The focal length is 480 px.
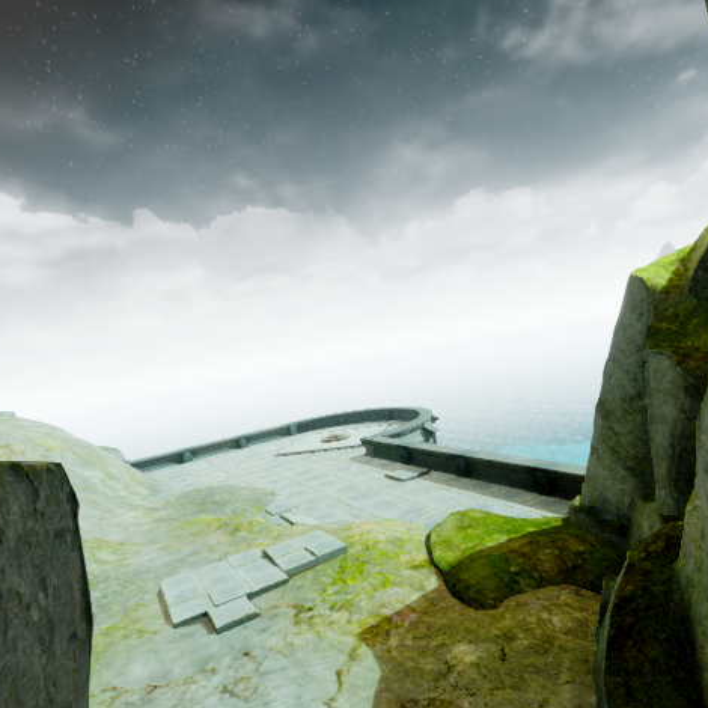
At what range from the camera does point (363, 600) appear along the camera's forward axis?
888 centimetres

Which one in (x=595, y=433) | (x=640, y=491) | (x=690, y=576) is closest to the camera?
(x=690, y=576)

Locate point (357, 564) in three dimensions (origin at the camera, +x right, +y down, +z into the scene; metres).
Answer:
(0.09, 4.73, 10.47)

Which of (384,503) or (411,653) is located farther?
(384,503)

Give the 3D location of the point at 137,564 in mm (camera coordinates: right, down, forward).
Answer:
(-5843, 5740, 12783)

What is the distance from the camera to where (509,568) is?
8.68 m

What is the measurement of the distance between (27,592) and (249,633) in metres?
7.95

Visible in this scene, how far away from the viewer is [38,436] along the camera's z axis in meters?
23.5

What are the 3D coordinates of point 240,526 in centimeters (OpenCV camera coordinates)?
(-349, 537, 1458)

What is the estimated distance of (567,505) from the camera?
13.2 meters

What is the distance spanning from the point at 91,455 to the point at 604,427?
23.2 meters

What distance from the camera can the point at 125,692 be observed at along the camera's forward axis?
24.5 ft

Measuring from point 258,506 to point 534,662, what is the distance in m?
12.5

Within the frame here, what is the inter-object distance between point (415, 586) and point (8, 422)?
24377 millimetres

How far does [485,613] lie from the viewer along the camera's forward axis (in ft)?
25.4

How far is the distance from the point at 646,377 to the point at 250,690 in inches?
314

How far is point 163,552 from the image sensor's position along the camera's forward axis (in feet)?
44.1

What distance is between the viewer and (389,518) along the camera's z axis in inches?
531

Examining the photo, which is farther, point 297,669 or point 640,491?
point 640,491

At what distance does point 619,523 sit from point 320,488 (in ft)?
40.1

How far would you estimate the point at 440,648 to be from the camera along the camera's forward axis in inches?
278

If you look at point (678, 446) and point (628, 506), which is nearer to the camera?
point (678, 446)

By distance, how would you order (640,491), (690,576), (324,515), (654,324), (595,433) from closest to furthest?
(690,576)
(654,324)
(640,491)
(595,433)
(324,515)
